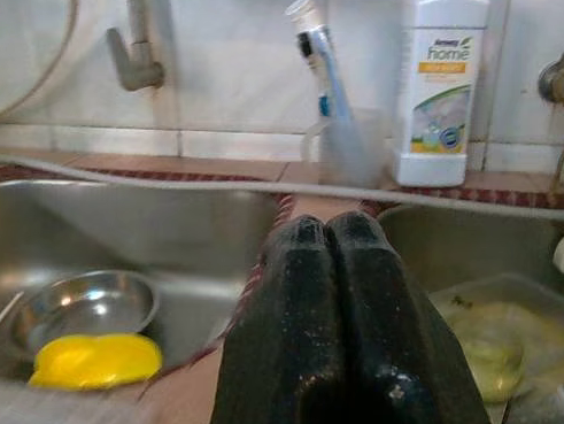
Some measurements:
sensor-to-point <89, 205> distance: 56.0 cm
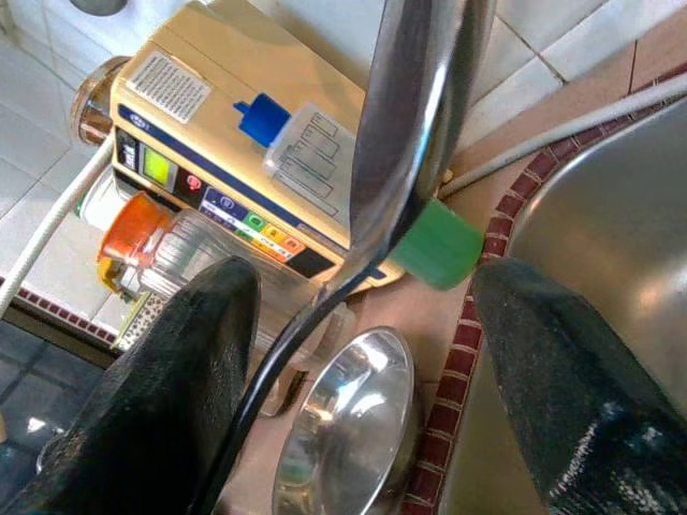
sensor-to-point <313, 356> distance: 44.4 cm
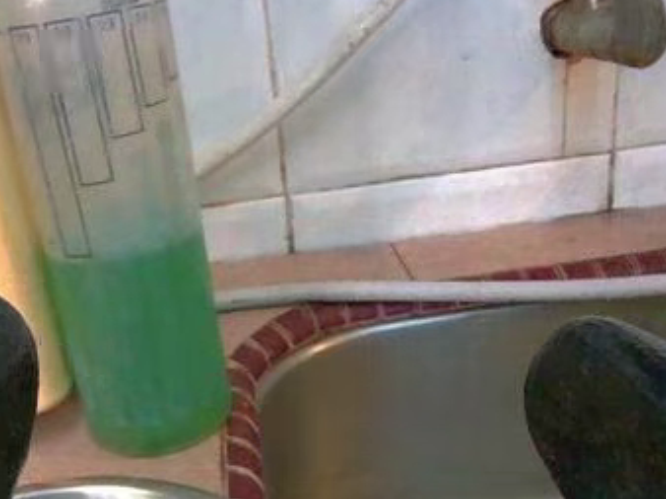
sensor-to-point <44, 306> distance: 28.0 cm
